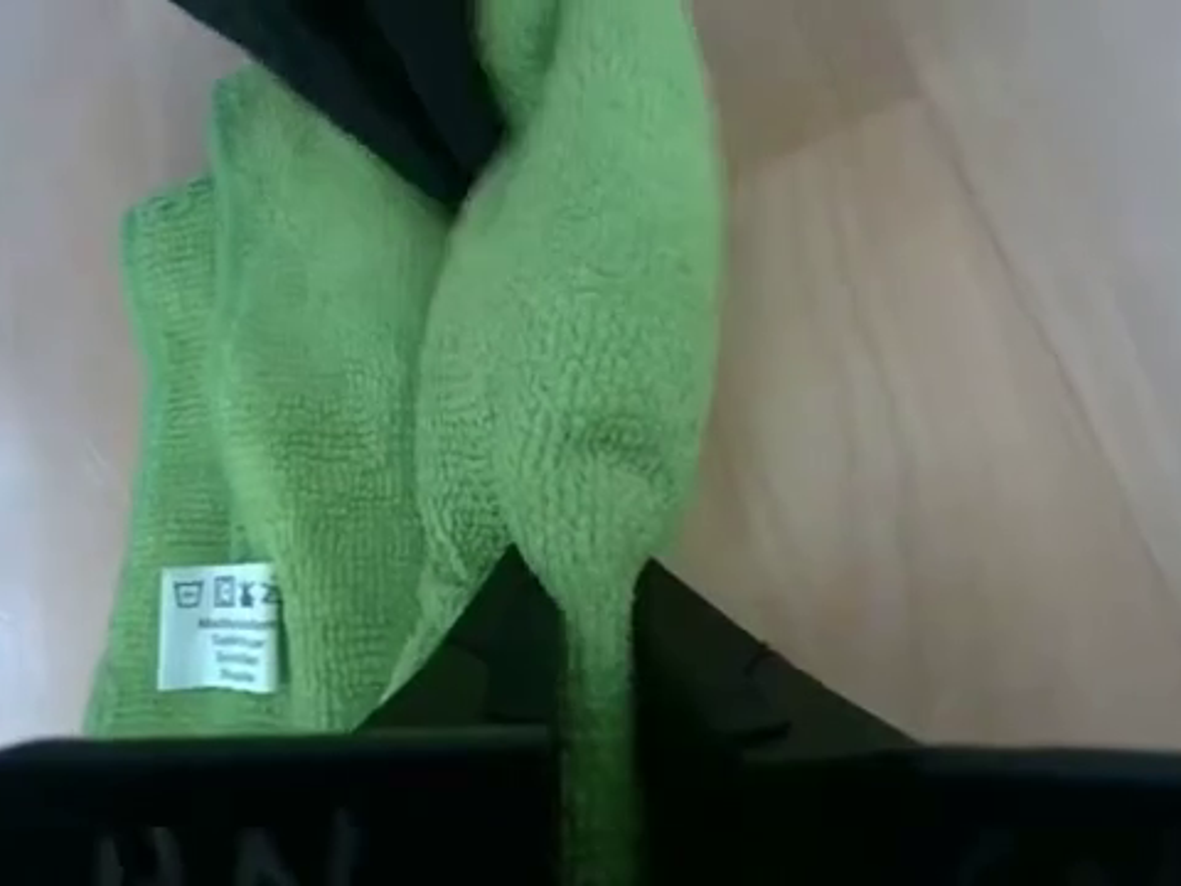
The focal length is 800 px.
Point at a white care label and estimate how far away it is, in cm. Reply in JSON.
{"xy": [220, 626], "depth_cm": 13.3}
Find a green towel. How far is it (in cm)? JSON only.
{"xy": [586, 532], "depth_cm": 9.4}
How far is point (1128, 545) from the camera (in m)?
0.099
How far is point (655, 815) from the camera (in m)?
0.075
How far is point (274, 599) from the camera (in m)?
0.128
